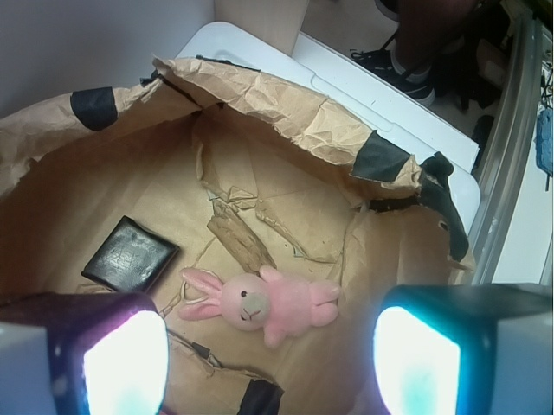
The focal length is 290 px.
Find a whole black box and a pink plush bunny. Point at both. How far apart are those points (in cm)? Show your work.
Whole black box: at (132, 252), depth ≈ 18.7 cm
Pink plush bunny: at (264, 303), depth ≈ 18.4 cm
Difference across the image ≈ 9.3 cm
Depth difference = 18.7 - 18.4 = 0.3 cm
Total distance = √(difference across the image² + depth difference²) = √(9.3² + 0.3²) = 9.3 cm
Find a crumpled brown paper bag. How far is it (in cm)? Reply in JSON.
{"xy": [286, 117], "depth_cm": 12.9}
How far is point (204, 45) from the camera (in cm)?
23.8
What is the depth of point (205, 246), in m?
0.215
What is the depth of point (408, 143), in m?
0.250
